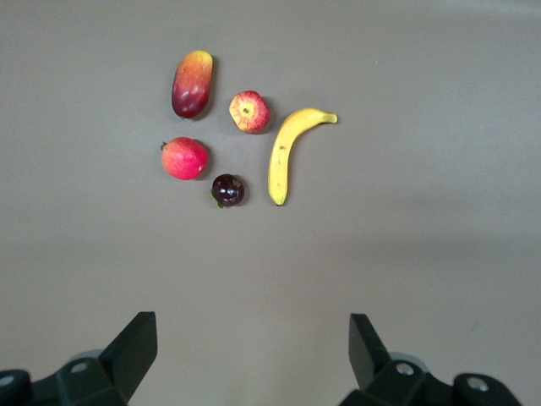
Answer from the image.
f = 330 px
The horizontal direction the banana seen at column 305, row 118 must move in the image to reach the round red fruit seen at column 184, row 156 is left.
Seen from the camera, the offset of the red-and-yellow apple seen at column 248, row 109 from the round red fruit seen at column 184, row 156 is 0.114 meters to the right, 0.077 meters up and 0.021 meters back.
